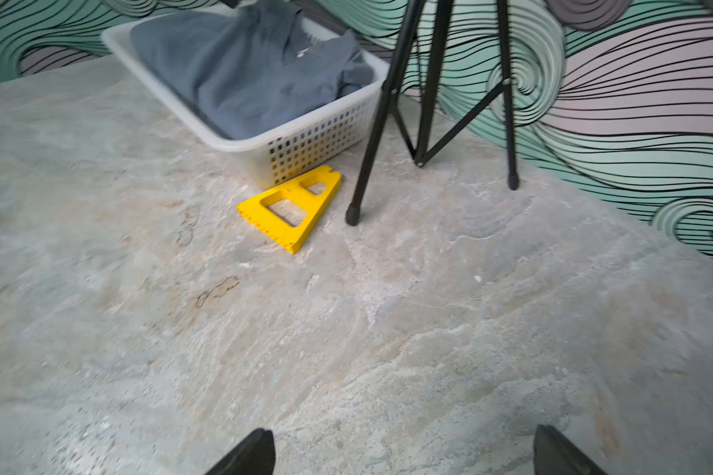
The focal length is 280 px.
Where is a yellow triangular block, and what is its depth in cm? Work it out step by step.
Position in the image: (292, 191)
Opposite edges: (264, 232), (311, 170)
Size in the image = √((311 − 264)² + (232 − 170)²) = 78 px
Actual size ≈ 10.8 cm
Distance = focal length × actual size / size in the image = 280 × 10.8 / 78 = 38.8 cm
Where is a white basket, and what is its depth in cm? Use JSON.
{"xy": [292, 147], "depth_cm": 36.2}
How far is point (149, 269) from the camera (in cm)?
30.5
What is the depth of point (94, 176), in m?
0.365
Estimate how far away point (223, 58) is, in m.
0.434
